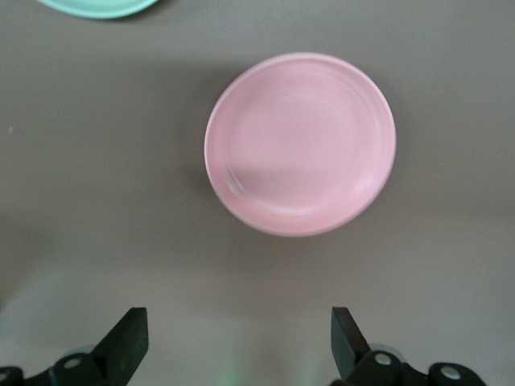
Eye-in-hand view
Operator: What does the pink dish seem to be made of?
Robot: Smooth, shiny plastic or ceramic
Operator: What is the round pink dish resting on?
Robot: The pink dish is resting on a plain grey surface.
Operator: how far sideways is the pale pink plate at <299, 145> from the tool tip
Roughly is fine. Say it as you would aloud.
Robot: right by fifty-four millimetres
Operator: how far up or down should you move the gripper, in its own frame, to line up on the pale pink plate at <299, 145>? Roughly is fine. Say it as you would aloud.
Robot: up by one hundred three millimetres
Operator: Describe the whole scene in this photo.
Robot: A round pink plate sits on a plain grey surface, with the edge of a mint green item showing at the top left. Two black gripper fingers reach in from the bottom of the view, and nothing is held between them. Soft shadows and reflections fall across the surface.
